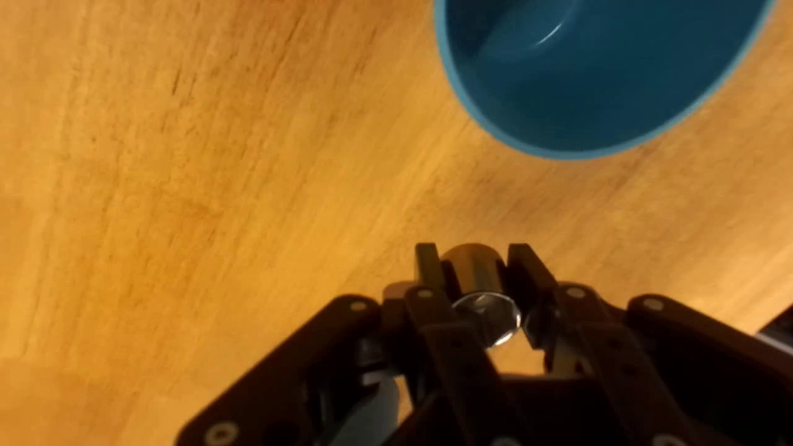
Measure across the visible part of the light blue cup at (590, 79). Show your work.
Physical size ≈ 6.4 cm
Opposite edges: (450, 79), (723, 79)
Size in the image = 723 − 450 = 273 px
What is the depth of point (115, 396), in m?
0.28
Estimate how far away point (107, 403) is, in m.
0.29
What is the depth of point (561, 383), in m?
0.09
